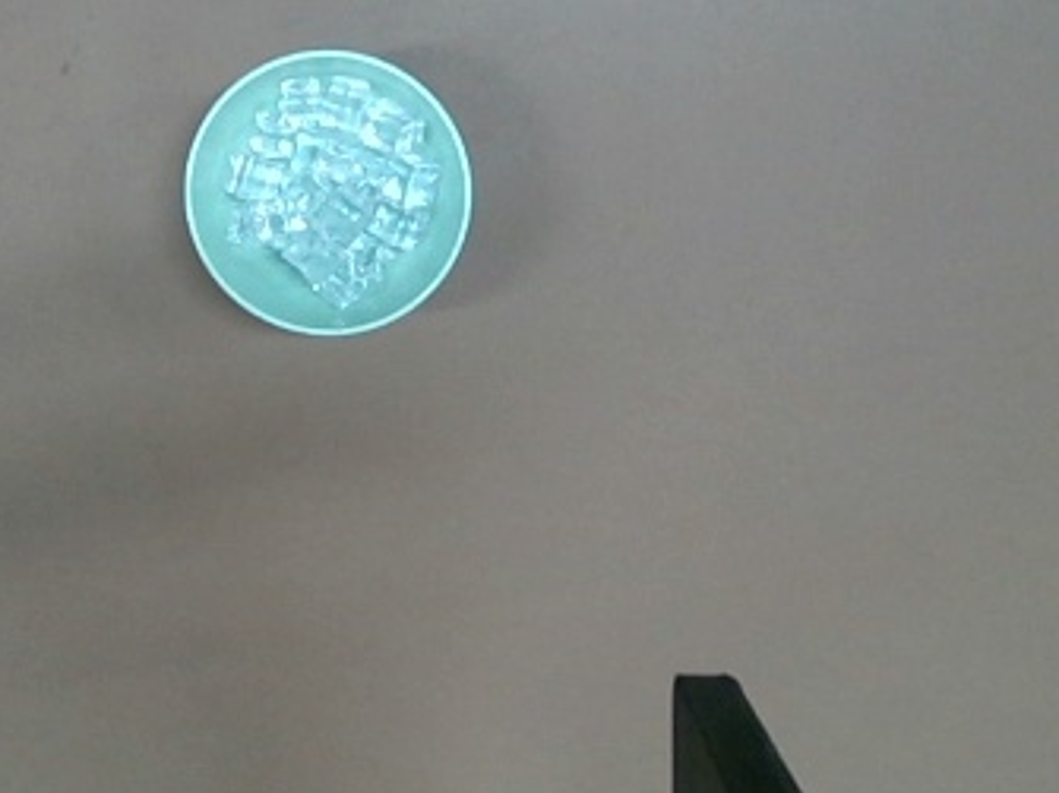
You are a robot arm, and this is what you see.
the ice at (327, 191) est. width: 95 mm
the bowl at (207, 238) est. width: 136 mm
